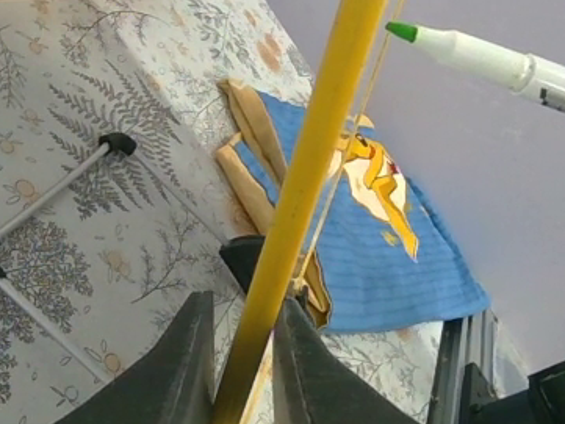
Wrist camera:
- Does the gap between the lens and point (179, 191) exceed 25 cm? Return a boolean.
= true
- point (351, 61) or point (104, 60) nearer to camera
= point (351, 61)
- Could you estimate how far point (168, 318) is from the camera? Report lengths in centimetres. Leave out the unit.
= 36.6
